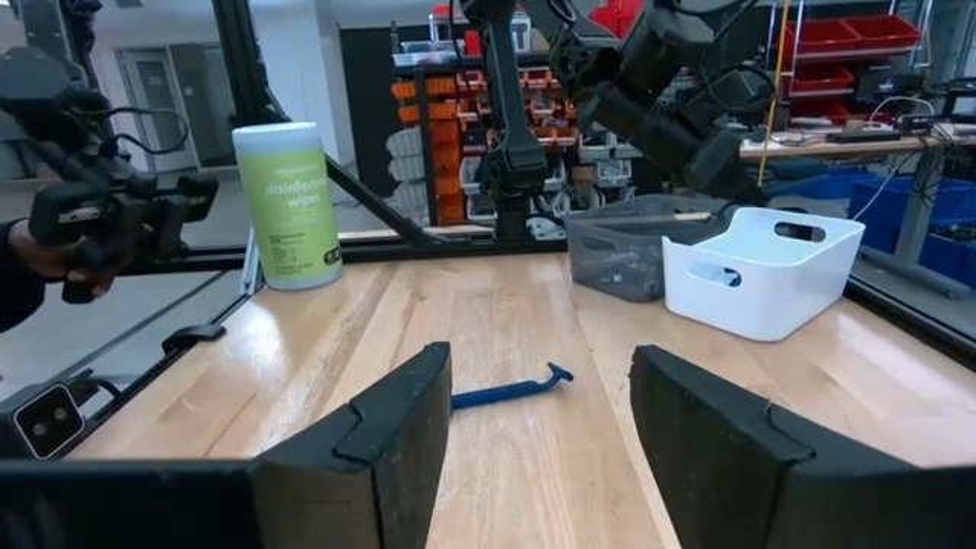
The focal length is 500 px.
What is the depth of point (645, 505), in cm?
29.9
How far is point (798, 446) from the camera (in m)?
0.060
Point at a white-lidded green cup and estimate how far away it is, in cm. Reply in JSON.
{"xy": [276, 147], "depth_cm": 58.8}
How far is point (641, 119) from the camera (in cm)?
50.0
